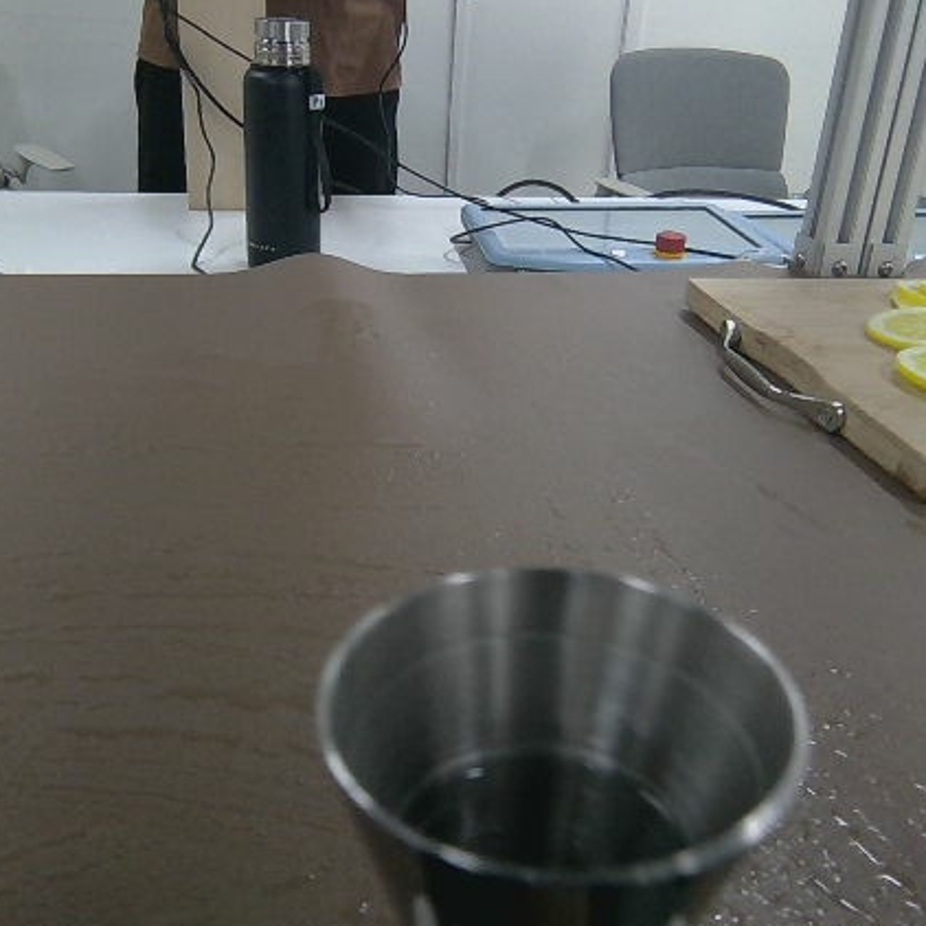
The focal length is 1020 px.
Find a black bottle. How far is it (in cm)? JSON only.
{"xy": [284, 102], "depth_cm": 90.3}
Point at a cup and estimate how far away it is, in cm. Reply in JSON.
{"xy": [558, 749], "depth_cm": 13.6}
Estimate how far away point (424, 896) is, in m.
0.109
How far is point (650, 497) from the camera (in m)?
0.387
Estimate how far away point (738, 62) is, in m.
2.189
